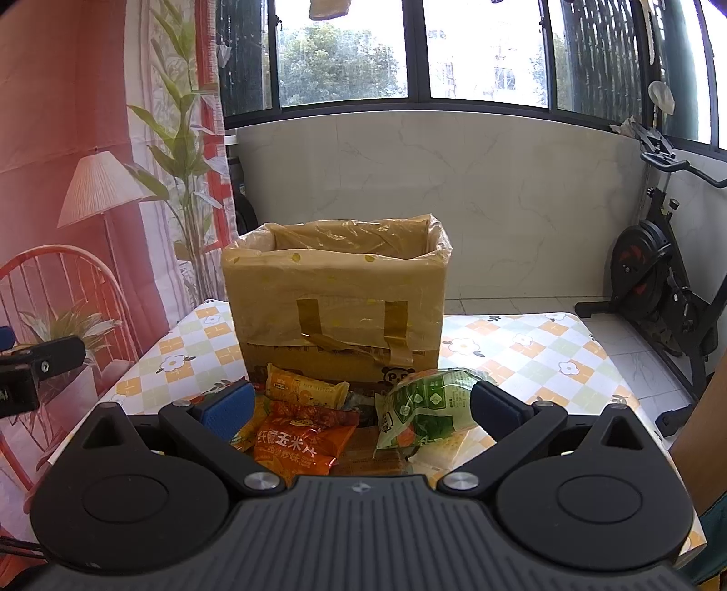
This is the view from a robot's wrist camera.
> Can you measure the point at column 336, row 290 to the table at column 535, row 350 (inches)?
Approx. 16.0 in
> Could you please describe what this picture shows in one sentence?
A two-fingered gripper reaches toward a table with a checked, flowery cover, where several shiny packages lie in front of an open cardboard box, with windows and an exercise bike in the background.
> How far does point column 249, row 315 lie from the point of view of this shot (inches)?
Approx. 18.1 in
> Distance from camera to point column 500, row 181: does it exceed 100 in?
No
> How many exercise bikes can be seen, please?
There is one exercise bike.
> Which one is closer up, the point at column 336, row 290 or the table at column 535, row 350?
The point at column 336, row 290
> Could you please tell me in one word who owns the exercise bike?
Unknown
